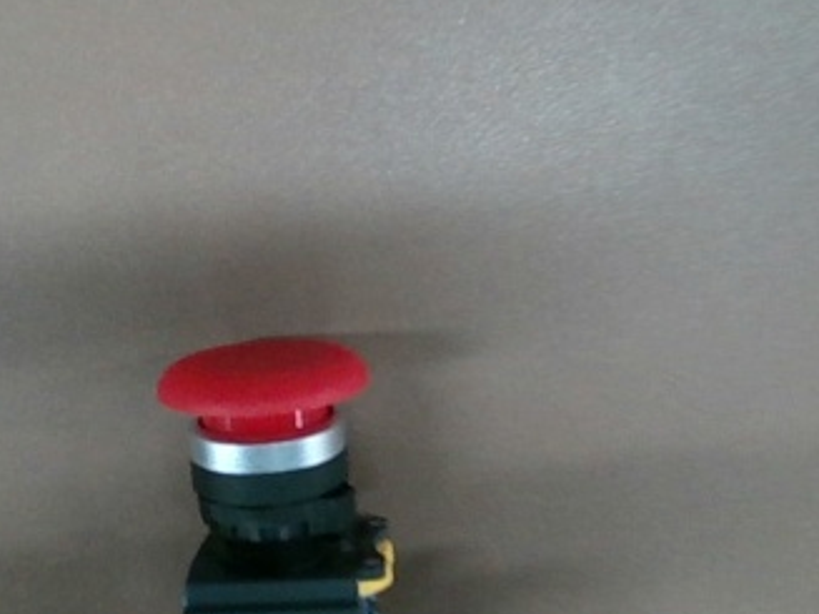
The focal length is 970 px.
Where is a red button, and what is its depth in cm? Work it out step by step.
Pixel: (269, 389)
Endpoints: (162, 401), (366, 378)
Apparent size = √((366 - 162)² + (401 - 378)²) = 205 px
Physical size ≈ 3.8 cm
Depth = focal length · physical size / apparent size = 970 · 3.8 / 205 = 18.0 cm
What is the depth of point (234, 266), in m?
0.199
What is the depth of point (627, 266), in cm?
19.4
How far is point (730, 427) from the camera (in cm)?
19.7
